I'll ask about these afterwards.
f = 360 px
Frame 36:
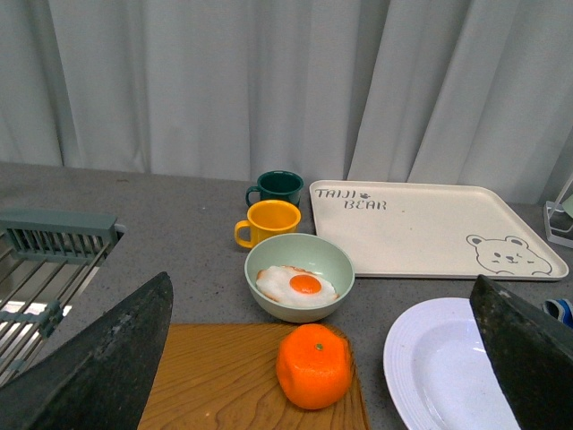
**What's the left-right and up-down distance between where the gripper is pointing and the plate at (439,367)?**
15.8 cm to the right, 26.9 cm down

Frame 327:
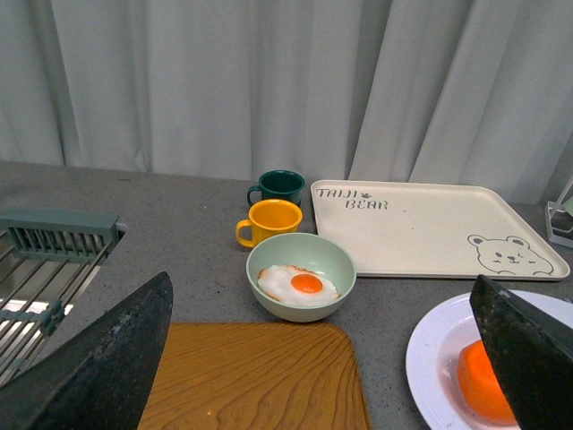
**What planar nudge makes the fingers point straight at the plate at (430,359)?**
14.8 cm to the right, 26.1 cm down

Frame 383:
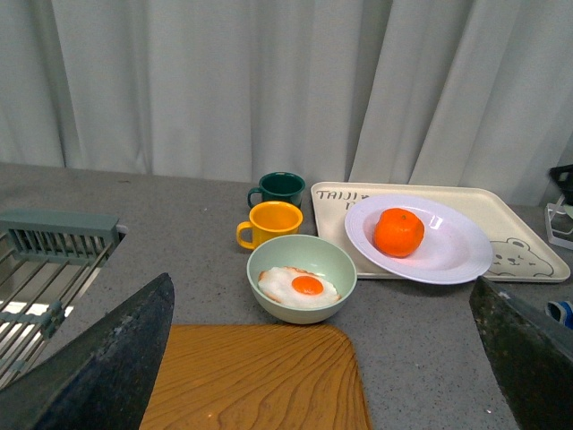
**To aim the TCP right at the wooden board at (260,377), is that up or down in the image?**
down

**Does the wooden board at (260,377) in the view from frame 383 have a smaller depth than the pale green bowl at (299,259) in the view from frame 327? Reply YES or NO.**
YES

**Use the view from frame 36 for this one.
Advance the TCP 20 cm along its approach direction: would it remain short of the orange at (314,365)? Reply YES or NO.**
NO

